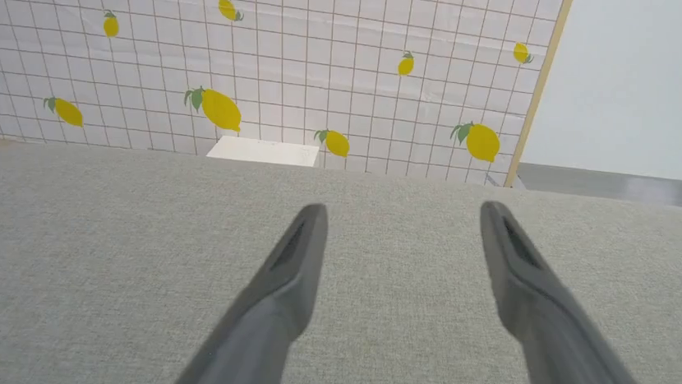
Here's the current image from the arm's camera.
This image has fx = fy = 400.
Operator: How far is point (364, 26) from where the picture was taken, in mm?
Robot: 808 millimetres.
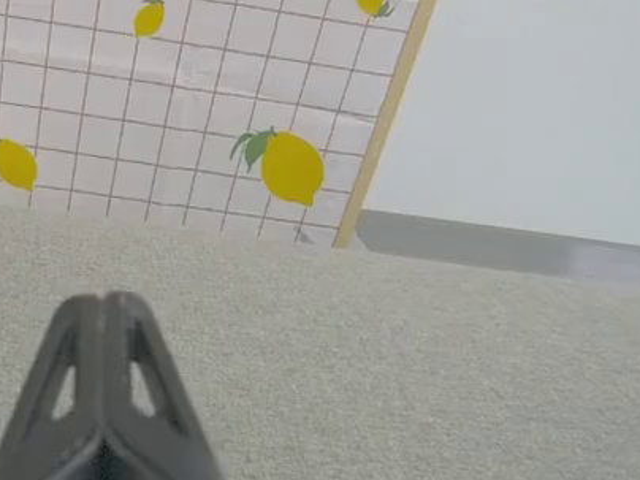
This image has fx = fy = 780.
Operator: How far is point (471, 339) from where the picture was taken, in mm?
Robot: 417 millimetres.
